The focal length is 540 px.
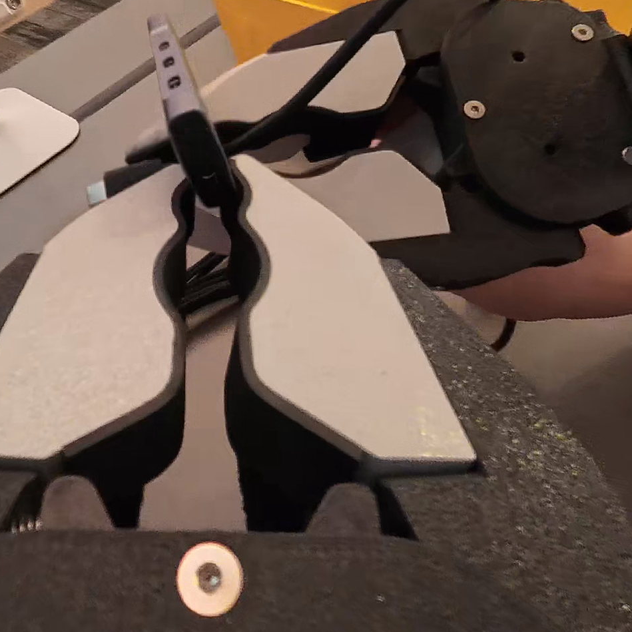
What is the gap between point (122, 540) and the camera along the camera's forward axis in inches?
2.17

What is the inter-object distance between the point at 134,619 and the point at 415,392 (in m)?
0.043

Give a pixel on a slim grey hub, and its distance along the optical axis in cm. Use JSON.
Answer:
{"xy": [178, 79], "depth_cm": 10.3}

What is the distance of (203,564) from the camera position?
0.056m

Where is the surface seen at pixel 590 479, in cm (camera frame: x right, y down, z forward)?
(3.0, 1.7, 7.5)

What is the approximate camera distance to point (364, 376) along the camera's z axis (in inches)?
3.14

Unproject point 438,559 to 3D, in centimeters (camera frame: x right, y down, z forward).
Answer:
(1.0, 2.2, 6.0)

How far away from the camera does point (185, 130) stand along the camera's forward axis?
96 millimetres

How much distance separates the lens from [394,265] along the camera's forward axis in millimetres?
98

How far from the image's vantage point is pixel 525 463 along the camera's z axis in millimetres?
74

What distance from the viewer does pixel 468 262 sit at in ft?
0.499

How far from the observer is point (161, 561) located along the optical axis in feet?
0.179

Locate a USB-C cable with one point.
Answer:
(338, 62)
